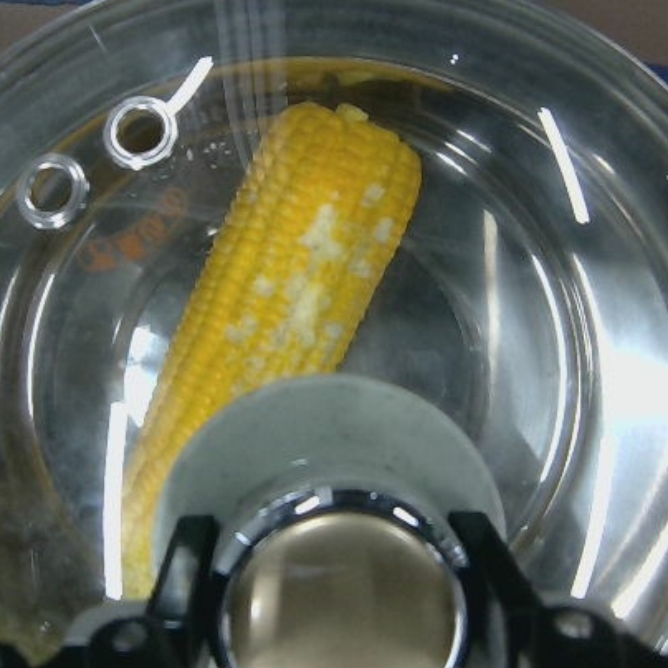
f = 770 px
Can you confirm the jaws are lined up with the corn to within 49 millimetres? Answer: no
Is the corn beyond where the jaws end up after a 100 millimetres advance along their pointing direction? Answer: no
